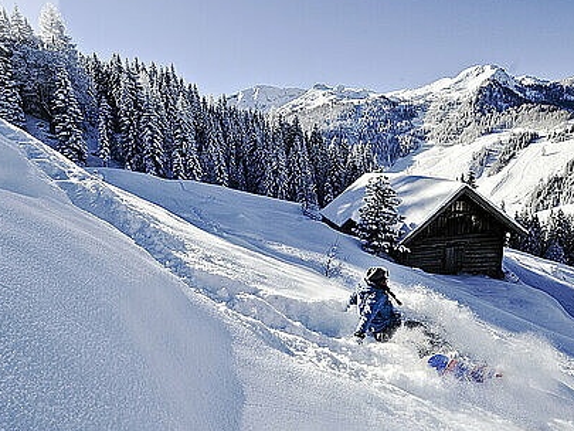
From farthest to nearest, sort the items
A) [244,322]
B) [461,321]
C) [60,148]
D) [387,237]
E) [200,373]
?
[60,148]
[387,237]
[461,321]
[244,322]
[200,373]

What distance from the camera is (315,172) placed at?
6440cm

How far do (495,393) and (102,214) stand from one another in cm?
821

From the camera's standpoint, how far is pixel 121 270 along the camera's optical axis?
3.83m

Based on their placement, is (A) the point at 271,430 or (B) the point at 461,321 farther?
(B) the point at 461,321

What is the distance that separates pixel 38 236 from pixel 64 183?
21.1 ft

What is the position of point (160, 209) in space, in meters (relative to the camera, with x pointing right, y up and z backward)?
(-4.78, 0.24, -12.43)

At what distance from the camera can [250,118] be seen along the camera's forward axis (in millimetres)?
65843

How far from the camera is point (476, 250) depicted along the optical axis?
58.8ft

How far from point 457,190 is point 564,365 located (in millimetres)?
10589

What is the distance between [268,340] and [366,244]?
12.9 metres

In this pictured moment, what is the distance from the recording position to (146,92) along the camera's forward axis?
124 ft

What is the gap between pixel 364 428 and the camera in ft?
9.14

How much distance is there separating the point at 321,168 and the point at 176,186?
48.3 metres

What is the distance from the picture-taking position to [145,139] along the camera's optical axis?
3717 cm

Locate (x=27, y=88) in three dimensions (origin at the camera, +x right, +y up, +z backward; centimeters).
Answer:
(-3241, 1583, -4034)

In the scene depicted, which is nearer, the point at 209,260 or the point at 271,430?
the point at 271,430

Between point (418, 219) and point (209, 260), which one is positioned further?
point (418, 219)

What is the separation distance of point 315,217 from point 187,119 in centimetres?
2818

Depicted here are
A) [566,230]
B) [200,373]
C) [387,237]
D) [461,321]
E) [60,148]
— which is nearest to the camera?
[200,373]

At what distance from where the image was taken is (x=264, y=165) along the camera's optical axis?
5319 cm

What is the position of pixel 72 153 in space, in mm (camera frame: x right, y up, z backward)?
(-20394, 5861, -30931)

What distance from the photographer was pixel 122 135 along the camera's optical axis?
38394 millimetres
